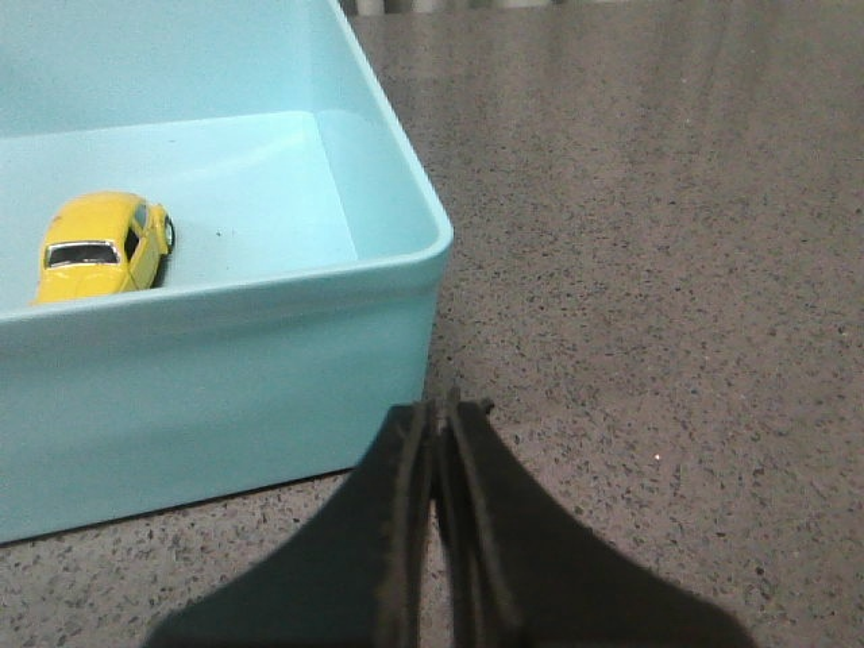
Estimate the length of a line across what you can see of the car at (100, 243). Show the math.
Real size ≈ 6.7 cm
Edge pixels: (40, 252), (174, 233)
Size in pixels = √((174 − 40)² + (252 − 233)²) = 135 px
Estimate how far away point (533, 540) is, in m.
0.073
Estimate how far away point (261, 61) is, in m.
0.431
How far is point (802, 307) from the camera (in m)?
0.322
